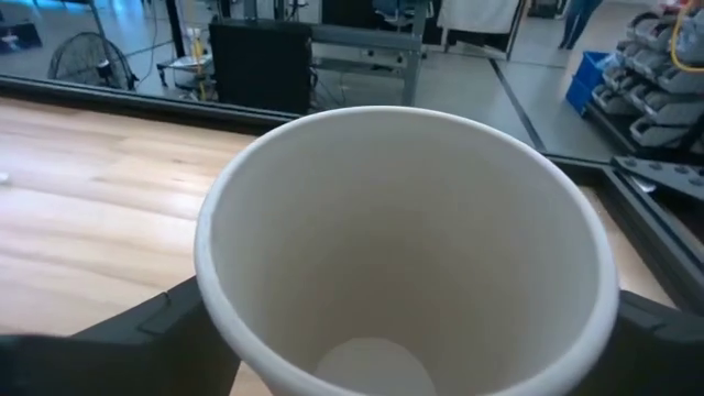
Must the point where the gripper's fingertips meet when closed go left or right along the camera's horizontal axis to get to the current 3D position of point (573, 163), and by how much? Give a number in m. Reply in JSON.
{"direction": "right", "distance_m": 0.175}

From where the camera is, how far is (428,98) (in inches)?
109.22

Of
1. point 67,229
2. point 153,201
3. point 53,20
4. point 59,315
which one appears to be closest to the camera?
point 59,315

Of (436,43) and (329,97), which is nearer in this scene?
(329,97)

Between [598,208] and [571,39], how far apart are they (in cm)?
479.5

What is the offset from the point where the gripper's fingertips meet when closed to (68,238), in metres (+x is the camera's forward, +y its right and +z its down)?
(0.104, -0.181, 0.004)

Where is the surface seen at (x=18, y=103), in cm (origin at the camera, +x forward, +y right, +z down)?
(35.9, -33.8, -9.8)

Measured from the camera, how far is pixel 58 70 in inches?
63.72

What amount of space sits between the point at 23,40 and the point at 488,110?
13.776ft

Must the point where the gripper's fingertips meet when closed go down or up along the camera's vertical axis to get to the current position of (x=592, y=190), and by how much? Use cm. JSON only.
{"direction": "up", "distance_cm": 2.6}

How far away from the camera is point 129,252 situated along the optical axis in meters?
0.208

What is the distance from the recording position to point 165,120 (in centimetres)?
35.2

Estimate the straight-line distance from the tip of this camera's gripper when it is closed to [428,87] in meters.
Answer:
3.086

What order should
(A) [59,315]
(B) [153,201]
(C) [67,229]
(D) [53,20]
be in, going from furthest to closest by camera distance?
(D) [53,20], (B) [153,201], (C) [67,229], (A) [59,315]

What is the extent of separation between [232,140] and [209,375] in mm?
284

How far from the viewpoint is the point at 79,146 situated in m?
0.300

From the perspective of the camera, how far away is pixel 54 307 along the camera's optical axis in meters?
0.174

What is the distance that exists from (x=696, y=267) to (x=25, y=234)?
1.327 ft

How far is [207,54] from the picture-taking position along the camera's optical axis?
294.2cm

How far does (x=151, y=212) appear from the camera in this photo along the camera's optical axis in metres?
0.238

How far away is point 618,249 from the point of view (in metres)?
0.241

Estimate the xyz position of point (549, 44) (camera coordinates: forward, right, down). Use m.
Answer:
(4.188, 2.349, -1.844)

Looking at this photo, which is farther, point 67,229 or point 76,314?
point 67,229

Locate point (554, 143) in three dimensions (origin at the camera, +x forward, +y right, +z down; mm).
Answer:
(2317, 1332, -370)

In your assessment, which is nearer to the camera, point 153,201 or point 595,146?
point 153,201

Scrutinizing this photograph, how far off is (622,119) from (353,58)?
1.946 m

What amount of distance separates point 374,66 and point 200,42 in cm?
156.2
